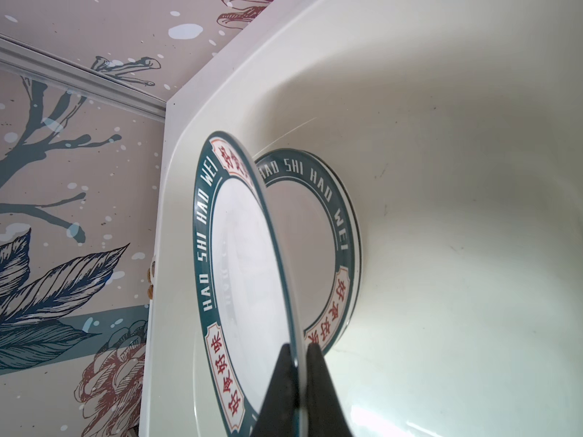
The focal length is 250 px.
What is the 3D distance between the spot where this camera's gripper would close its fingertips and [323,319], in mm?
97

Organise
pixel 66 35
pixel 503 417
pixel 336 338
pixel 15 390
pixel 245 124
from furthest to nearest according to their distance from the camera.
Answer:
pixel 15 390 → pixel 66 35 → pixel 245 124 → pixel 336 338 → pixel 503 417

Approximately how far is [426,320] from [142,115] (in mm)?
712

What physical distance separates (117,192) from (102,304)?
0.238 meters

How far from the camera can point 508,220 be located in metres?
0.126

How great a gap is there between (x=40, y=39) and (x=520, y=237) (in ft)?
2.348

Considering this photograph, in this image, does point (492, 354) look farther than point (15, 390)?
No

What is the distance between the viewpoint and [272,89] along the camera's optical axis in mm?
184

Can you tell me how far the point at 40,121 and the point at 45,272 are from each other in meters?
0.280

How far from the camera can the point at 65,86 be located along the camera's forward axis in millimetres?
514

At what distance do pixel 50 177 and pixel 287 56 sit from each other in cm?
59.6

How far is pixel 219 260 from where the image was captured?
204 millimetres

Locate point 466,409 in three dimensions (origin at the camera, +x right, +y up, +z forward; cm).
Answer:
(9.8, -10.0, 13.5)

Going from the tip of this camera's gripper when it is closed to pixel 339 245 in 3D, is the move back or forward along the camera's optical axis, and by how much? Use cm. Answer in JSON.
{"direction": "forward", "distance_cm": 8.2}

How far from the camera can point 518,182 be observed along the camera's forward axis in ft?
0.410

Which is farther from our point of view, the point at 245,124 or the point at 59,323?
the point at 59,323

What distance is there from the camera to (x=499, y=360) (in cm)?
12.5

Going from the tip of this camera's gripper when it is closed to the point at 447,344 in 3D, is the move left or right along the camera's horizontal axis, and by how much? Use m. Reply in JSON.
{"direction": "right", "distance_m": 0.091}

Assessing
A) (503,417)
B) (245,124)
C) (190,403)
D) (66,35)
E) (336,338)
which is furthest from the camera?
(66,35)

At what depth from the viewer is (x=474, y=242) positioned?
136 millimetres

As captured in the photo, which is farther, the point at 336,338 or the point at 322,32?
the point at 336,338

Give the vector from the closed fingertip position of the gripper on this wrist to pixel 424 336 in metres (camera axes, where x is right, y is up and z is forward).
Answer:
(0.082, -0.021, 0.057)

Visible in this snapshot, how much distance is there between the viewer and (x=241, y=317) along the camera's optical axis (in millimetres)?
181

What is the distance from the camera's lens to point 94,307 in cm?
55.8

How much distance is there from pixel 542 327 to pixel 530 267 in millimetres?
26

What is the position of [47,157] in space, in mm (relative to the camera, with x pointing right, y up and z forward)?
(-485, 114, 504)

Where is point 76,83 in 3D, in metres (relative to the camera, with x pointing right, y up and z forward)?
(-0.441, 0.261, 0.515)
